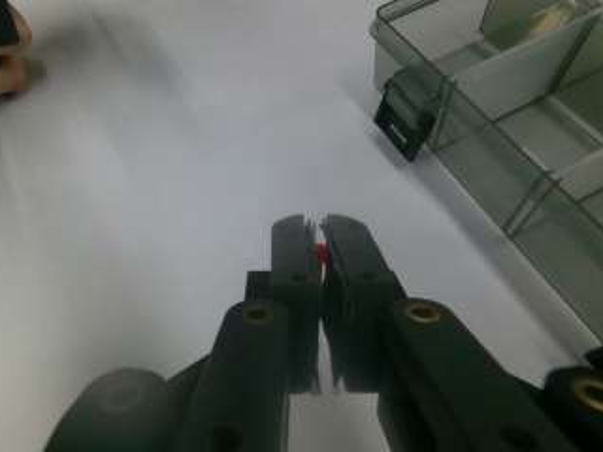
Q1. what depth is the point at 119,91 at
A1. 22.7cm.

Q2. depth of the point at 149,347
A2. 15.8cm.

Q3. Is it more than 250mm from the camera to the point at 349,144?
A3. No.

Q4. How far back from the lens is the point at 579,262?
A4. 13.1cm.

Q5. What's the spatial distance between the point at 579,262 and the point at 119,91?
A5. 23.1cm.

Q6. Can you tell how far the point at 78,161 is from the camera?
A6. 20.7cm.

